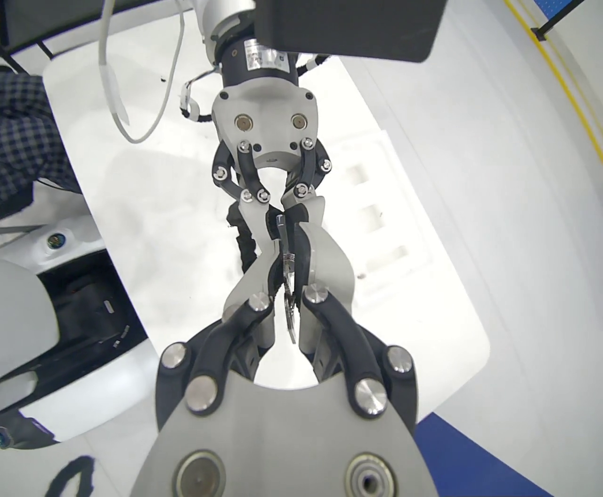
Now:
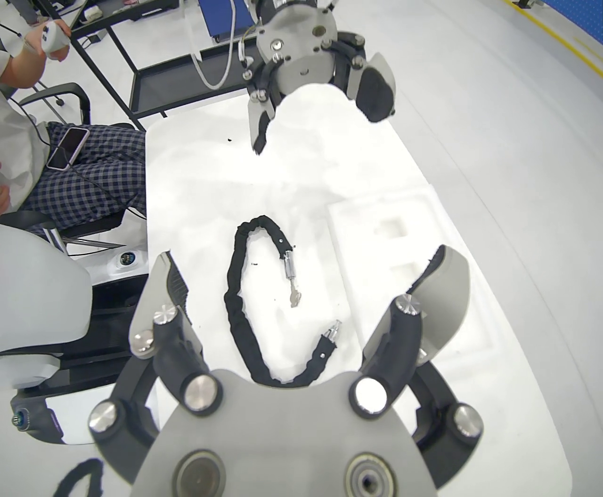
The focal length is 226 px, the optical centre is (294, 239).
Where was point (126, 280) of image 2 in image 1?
[64, 266]
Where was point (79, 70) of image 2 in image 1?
out of view
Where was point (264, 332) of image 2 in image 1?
hidden
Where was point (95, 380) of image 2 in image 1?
[69, 375]
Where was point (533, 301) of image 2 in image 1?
[444, 217]
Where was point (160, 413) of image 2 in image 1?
hidden
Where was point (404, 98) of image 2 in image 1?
hidden
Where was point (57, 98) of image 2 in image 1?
out of view
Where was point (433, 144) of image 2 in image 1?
[365, 75]
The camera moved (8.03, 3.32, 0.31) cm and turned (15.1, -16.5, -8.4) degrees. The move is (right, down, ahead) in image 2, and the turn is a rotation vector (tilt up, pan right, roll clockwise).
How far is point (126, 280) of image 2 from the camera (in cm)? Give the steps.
Match in image 1: (64, 266)
Lens distortion: too large to triangulate
Estimated depth ≈ 71.3 cm
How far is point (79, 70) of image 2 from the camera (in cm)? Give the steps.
Match in image 1: out of view, so can't triangulate
Estimated depth ≈ 178.2 cm
